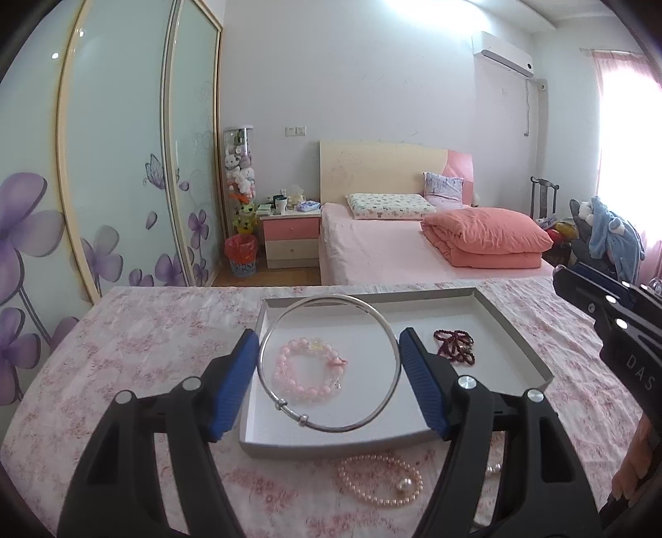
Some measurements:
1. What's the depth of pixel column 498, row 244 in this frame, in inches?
About 41.8 inches.
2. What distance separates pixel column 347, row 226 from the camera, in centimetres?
Depth: 164.1 centimetres.
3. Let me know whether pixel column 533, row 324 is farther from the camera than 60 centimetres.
No.
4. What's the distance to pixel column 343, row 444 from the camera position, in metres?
Estimated at 0.158 metres.
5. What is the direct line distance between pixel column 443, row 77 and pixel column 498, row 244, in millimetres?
~1846 millimetres
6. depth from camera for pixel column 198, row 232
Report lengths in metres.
Estimated at 1.611 metres.
